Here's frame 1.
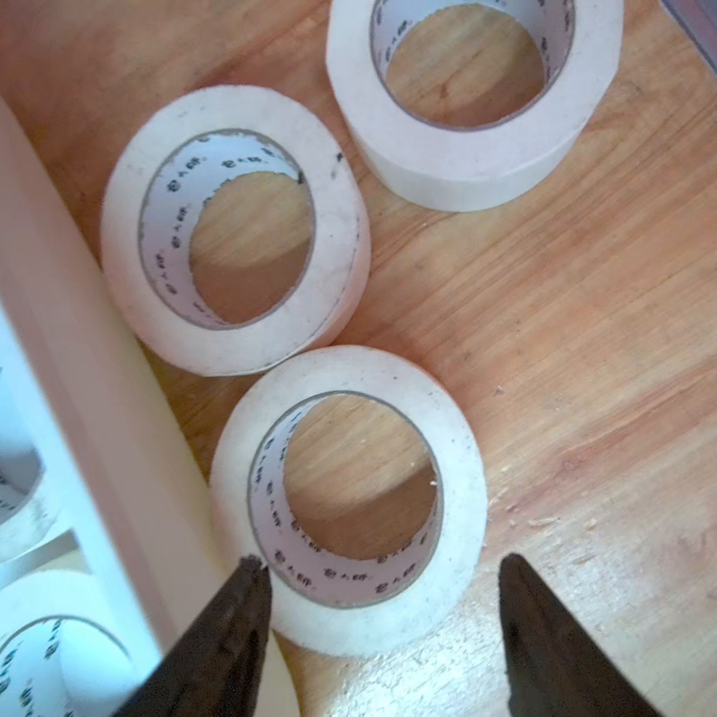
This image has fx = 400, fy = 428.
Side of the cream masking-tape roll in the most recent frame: left.
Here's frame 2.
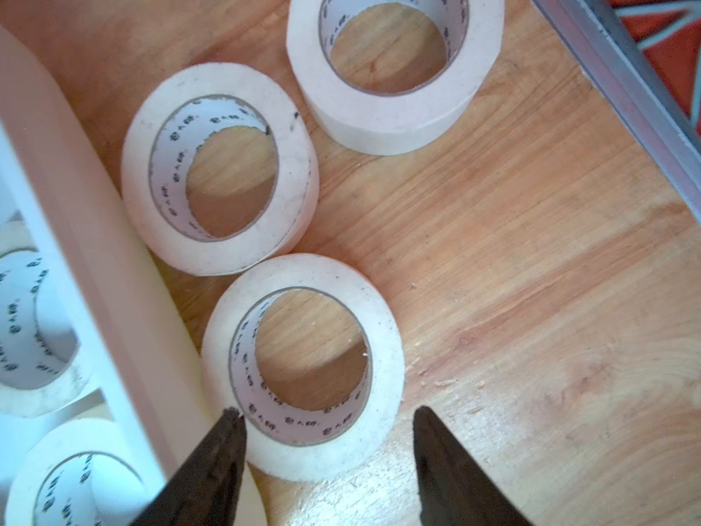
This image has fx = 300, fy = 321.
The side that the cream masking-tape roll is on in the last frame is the left.
